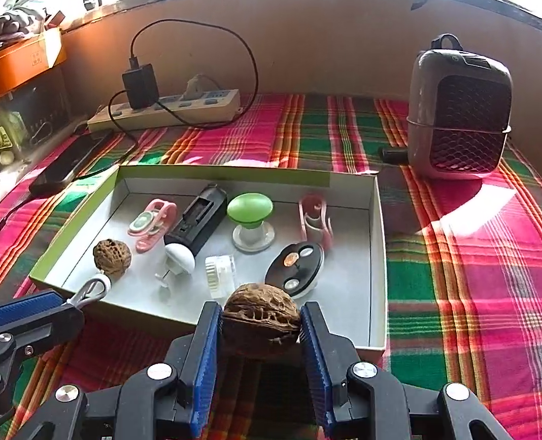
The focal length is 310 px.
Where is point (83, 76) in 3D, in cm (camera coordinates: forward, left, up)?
(51.8, 38.6, 30.6)

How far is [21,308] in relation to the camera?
0.394ft

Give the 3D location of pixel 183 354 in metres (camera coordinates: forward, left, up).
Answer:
(0.086, 0.026, -0.041)

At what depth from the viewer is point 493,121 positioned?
9.32 inches

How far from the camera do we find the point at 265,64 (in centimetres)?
47.8

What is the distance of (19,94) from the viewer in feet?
1.292

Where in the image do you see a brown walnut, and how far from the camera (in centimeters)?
(261, 327), 10.3 centimeters

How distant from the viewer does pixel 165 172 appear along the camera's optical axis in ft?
0.902

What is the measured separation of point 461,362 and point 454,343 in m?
0.013

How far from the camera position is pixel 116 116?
43.9cm

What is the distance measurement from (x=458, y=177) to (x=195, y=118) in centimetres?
35.0

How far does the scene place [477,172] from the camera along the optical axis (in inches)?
10.68

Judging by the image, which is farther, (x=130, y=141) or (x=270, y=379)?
(x=130, y=141)

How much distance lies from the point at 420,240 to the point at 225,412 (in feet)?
0.629

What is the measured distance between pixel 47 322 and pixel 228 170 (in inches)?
7.31

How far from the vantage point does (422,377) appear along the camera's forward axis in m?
0.150

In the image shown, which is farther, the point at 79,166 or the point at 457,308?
the point at 79,166

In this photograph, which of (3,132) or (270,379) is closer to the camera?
(270,379)
